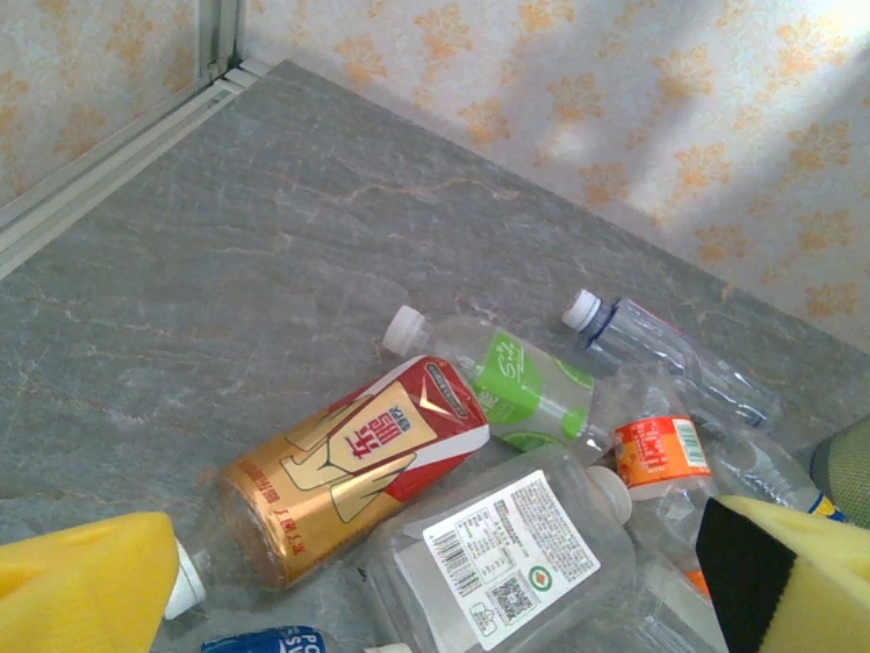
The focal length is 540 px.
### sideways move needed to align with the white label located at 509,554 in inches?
right by 1.5

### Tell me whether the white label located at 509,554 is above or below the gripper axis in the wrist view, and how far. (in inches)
down by 6.0

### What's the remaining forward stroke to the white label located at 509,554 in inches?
5.0

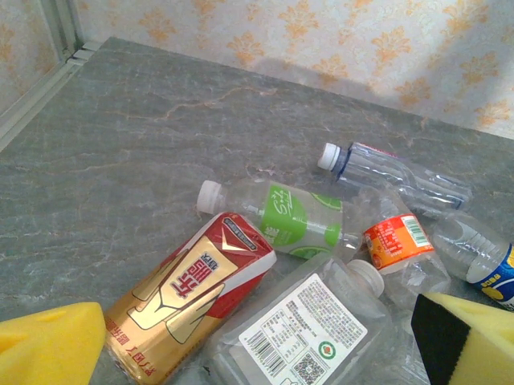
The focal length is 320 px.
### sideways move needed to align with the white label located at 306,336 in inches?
right by 1.5

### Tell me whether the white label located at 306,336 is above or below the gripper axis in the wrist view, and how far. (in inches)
down by 4.9

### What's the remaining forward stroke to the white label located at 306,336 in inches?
3.7

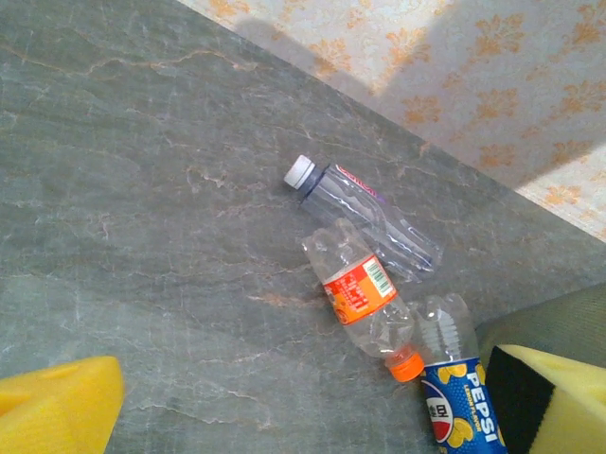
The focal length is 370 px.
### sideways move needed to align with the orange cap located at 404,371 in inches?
right by 3.6

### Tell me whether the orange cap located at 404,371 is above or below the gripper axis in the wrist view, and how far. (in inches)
down by 7.3

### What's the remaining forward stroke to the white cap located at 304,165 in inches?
11.2

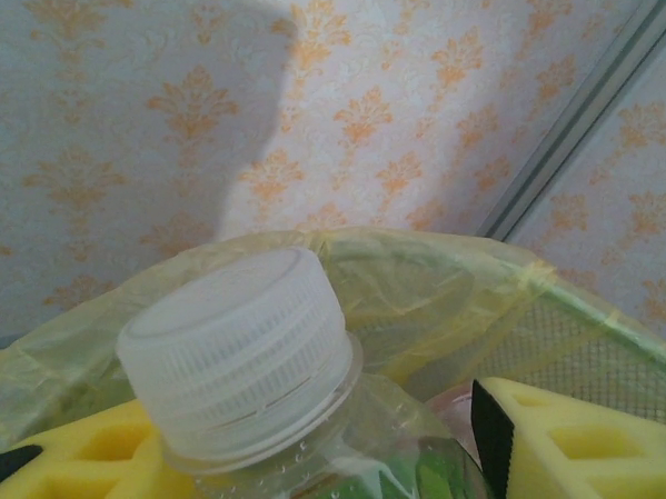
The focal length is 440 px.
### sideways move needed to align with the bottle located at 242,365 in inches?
left by 0.6

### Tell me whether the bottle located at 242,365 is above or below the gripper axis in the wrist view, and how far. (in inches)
up by 1.2

